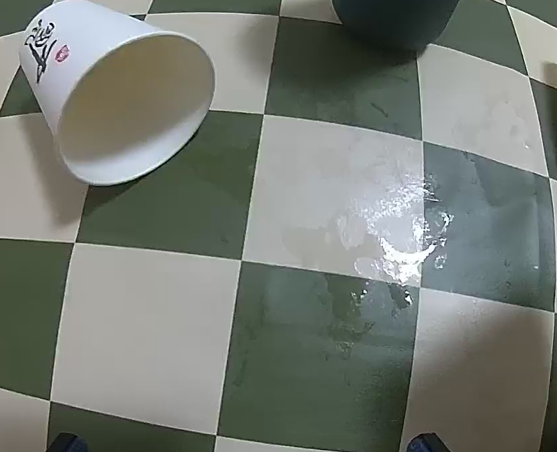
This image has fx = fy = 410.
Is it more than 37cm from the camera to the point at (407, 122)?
Nope
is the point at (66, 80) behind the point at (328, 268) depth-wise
Nope
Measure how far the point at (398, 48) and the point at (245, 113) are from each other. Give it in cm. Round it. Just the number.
10
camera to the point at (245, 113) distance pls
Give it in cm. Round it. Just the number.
20
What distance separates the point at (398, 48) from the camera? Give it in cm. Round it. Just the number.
21
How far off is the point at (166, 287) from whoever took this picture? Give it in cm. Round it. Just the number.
17
